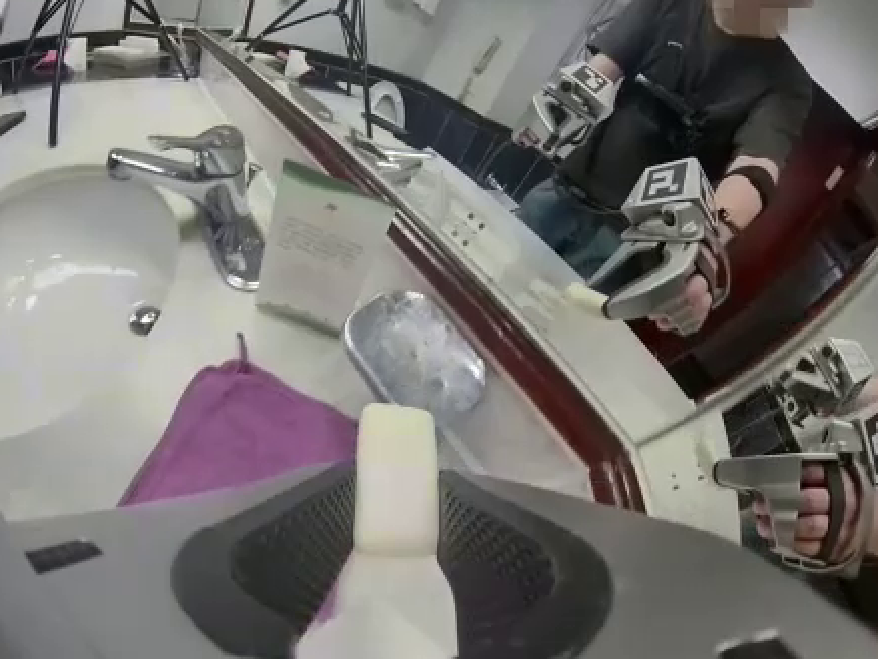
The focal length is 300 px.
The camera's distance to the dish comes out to 8.4 inches.
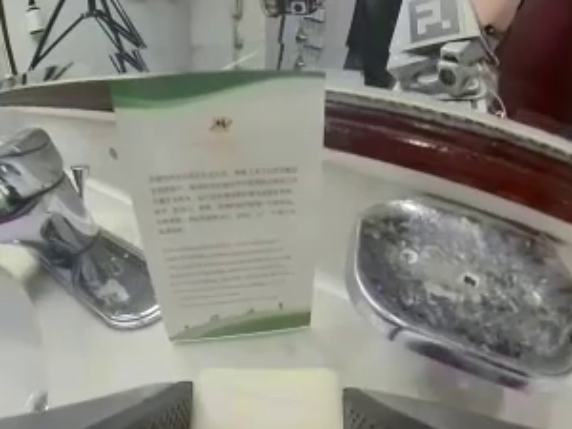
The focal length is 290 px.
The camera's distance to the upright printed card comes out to 5.3 inches.
